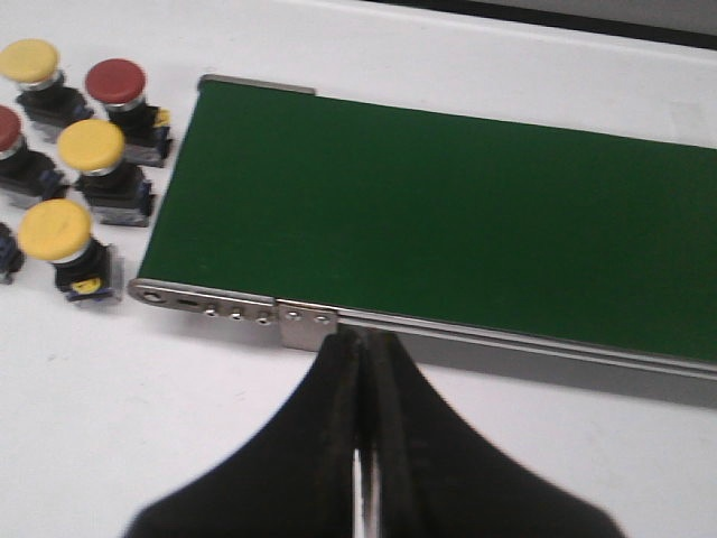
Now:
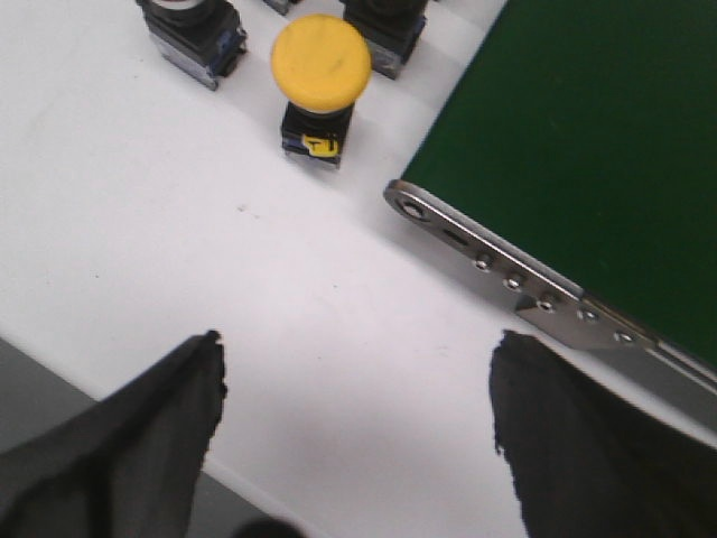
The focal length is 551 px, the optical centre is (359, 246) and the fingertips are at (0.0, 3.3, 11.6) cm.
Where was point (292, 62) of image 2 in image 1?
[32, 236]
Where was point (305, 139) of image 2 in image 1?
[74, 285]
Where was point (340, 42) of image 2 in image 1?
[62, 212]
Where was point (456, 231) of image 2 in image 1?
[184, 297]
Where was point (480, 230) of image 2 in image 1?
[192, 288]
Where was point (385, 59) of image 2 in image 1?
[132, 216]
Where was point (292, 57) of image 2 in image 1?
[32, 233]
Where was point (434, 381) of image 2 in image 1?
[240, 421]
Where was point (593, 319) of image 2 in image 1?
[297, 316]
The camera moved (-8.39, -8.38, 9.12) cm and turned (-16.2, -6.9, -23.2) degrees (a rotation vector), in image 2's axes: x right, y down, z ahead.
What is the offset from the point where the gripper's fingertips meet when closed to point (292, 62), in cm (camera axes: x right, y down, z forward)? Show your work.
Match in image 1: (32, 236)
Lens distortion: small
Corrected for the turn = (32, 236) rotated by (16.2, 6.9, 23.2) degrees = (155, -36)
Shift in x = 155 - 292 = -137 px
Pixels from centre = 155 - 359 = -204 px
Depth = (focal length * move right - pixels from centre * move ahead) / shift = (551 * (-8.39) - (-204) * 9.12) / (-137) = (-4622.89 - (-1860.48)) / (-137) = -2762.41 / (-137) = 20.2 cm
Right of the camera = (x - centre x) * depth / focal length = (292 - 359) * 20.2 / 551 = -2.5 cm
Down from the camera = (y - centre y) * depth / focal length = (62 - 246) * 20.2 / 551 = -6.7 cm
Offset = (right, down, depth) - fingertips = (-2.5, -6.7, 20.2) - (0.0, 3.3, 11.6) = (-2.5, -10.0, 8.6) cm
Between the fingers? no
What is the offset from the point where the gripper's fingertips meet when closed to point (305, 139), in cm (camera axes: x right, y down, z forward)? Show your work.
Match in image 1: (74, 285)
Lens distortion: small
Corrected for the turn = (74, 285) rotated by (16.2, 6.9, 23.2) degrees = (180, 30)
Shift in x = 180 - 305 = -125 px
Pixels from centre = 180 - 359 = -179 px
Depth = (focal length * move right - pixels from centre * move ahead) / shift = (551 * (-8.39) - (-179) * 9.12) / (-125) = (-4622.89 - (-1632.48)) / (-125) = -2990.41 / (-125) = 23.9 cm
Right of the camera = (x - centre x) * depth / focal length = (305 - 359) * 23.9 / 551 = -2.3 cm
Down from the camera = (y - centre y) * depth / focal length = (139 - 246) * 23.9 / 551 = -4.6 cm
Offset = (right, down, depth) - fingertips = (-2.3, -4.6, 23.9) - (0.0, 3.3, 11.6) = (-2.3, -7.9, 12.3) cm
Between the fingers? no
